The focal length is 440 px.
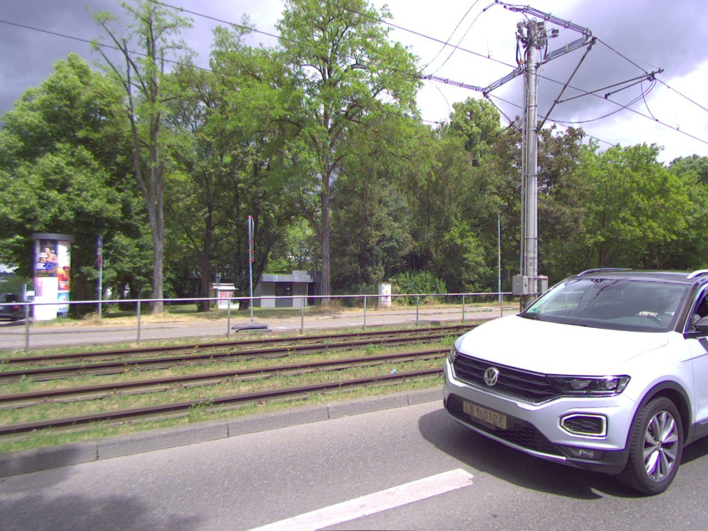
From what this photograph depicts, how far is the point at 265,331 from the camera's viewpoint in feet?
37.8

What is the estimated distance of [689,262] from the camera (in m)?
40.6

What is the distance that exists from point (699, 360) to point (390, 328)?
9295 mm

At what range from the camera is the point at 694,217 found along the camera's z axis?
120 ft

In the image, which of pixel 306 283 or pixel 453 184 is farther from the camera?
pixel 306 283

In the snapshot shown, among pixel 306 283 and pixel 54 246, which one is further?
pixel 306 283

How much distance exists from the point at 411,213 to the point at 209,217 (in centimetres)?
1424

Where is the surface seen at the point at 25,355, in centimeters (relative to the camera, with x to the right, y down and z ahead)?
(-605, 160, 824)

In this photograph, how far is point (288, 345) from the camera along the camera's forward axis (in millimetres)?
9146

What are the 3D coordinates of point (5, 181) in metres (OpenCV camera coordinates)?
(-16.95, -3.94, 21.84)

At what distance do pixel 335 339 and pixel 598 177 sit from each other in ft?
107

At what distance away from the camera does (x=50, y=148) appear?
918 inches

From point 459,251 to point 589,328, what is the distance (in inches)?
1068

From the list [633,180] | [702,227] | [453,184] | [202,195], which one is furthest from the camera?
[702,227]

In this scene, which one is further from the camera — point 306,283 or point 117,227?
point 306,283

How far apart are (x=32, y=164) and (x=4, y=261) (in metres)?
6.41

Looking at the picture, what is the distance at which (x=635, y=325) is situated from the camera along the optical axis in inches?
146

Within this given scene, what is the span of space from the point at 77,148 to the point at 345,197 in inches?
554

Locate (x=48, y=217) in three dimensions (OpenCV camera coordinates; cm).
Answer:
(-1507, -228, 2208)

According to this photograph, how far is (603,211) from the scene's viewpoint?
113ft

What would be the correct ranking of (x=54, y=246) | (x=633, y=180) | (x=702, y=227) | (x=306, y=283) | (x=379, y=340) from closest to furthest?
1. (x=379, y=340)
2. (x=54, y=246)
3. (x=633, y=180)
4. (x=702, y=227)
5. (x=306, y=283)

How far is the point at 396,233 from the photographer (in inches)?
1093

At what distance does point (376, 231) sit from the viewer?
24.6 meters
